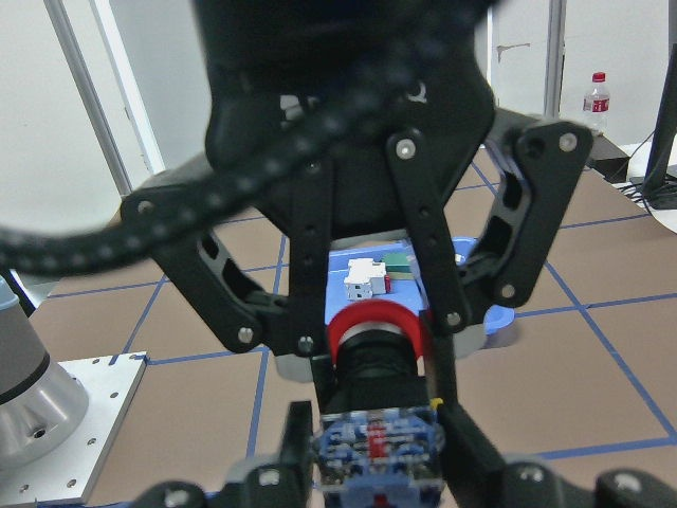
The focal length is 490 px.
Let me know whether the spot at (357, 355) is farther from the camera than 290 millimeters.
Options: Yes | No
No
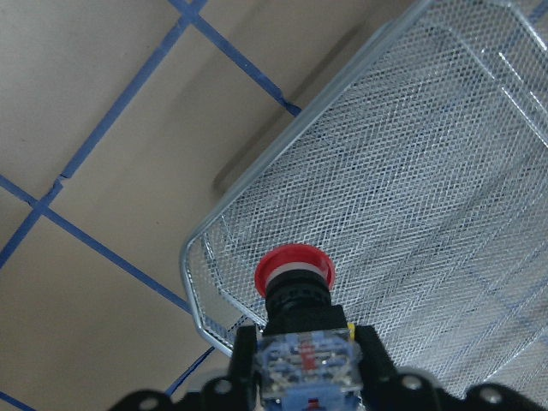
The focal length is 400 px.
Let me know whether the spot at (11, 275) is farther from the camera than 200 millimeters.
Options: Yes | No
Yes
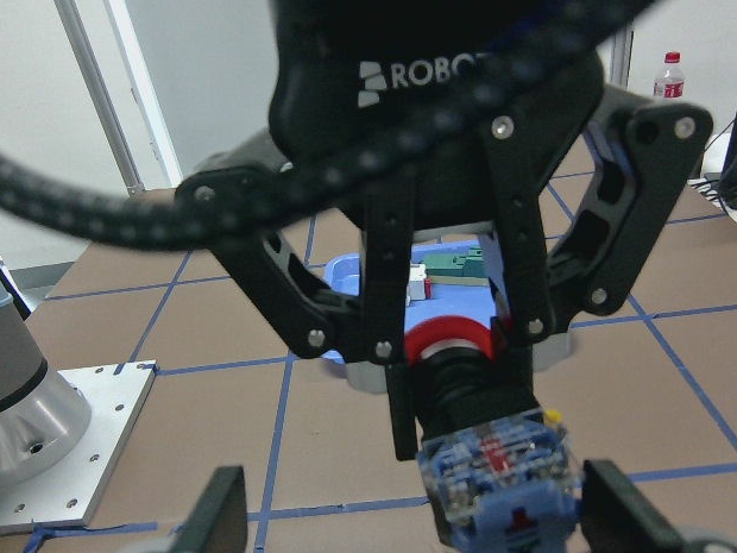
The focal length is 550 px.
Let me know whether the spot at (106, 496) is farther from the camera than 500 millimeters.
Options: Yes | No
Yes
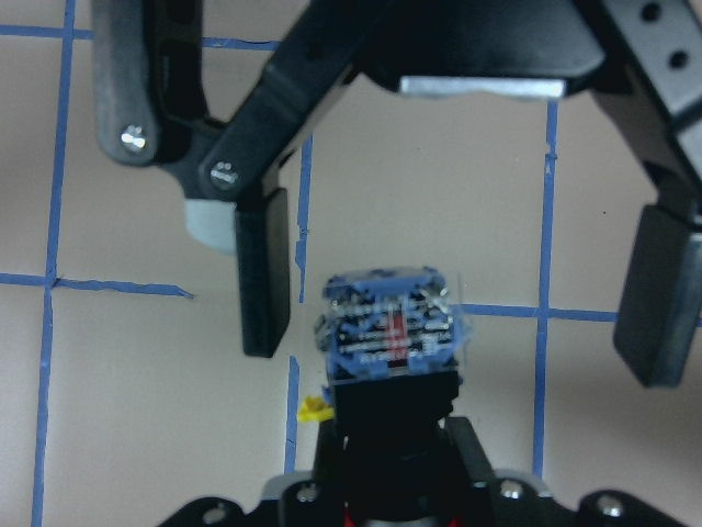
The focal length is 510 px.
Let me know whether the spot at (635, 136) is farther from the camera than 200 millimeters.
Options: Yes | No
No
